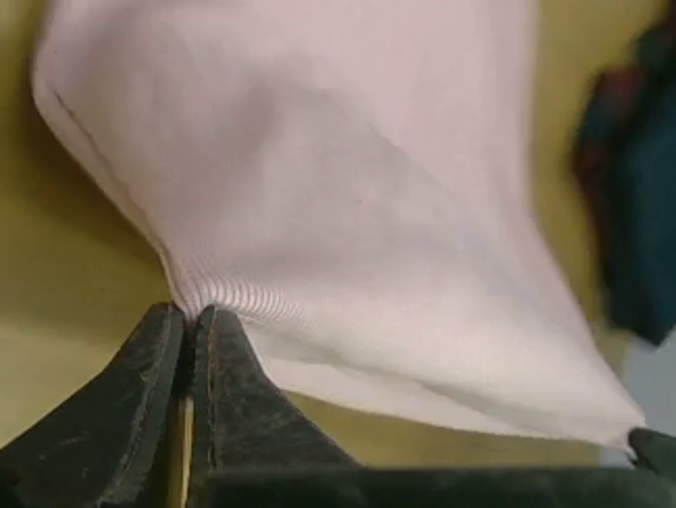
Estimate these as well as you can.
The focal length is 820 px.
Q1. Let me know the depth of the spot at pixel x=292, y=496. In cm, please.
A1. 3.3 cm

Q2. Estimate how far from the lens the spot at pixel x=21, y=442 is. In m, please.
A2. 0.081 m

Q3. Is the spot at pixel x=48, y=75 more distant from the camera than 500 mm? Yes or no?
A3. no

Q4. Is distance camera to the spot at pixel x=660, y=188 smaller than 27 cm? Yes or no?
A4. no

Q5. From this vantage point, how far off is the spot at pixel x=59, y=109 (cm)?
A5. 23.9 cm

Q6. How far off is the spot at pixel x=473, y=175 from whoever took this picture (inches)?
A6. 19.2 in

